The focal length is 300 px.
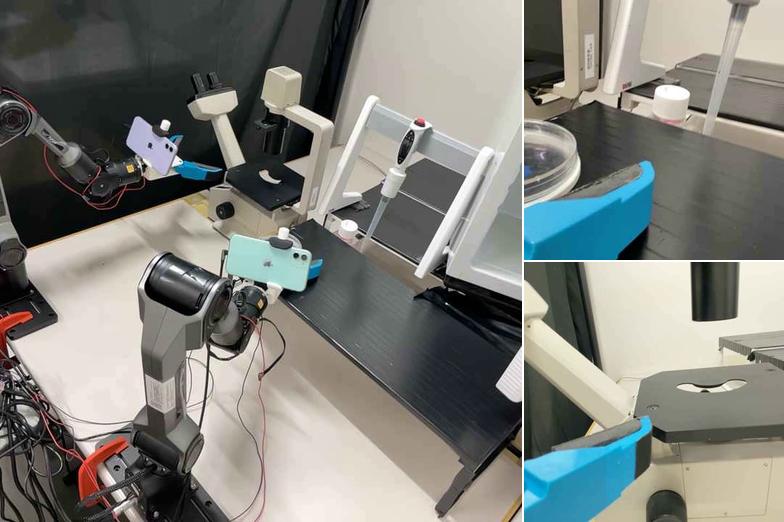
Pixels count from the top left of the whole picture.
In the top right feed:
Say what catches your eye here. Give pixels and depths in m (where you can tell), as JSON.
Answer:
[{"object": "clear petri dish", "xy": [544, 146]}, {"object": "white-capped bottle", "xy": [671, 103], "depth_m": 0.320}]

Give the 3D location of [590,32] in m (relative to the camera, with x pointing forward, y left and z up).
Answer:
(0.347, 0.074, 0.114)

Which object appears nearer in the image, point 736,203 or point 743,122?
point 736,203

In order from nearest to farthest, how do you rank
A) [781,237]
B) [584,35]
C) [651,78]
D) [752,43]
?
[781,237]
[584,35]
[651,78]
[752,43]

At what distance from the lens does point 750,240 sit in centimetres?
17.3

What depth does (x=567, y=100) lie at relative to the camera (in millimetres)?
388

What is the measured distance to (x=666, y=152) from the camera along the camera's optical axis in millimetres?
262

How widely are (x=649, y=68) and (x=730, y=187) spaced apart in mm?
266

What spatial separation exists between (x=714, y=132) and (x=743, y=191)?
156 mm

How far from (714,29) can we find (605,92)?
27.30 inches

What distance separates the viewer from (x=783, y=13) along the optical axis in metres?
0.865

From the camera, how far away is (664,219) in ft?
0.595

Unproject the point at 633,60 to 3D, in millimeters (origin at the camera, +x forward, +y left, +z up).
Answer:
(398, 28, 93)

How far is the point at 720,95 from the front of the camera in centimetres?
32.0

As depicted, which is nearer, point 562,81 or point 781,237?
point 781,237

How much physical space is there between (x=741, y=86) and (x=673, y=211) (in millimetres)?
375

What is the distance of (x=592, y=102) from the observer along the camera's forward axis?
0.356m

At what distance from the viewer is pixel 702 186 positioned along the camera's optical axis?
220 millimetres
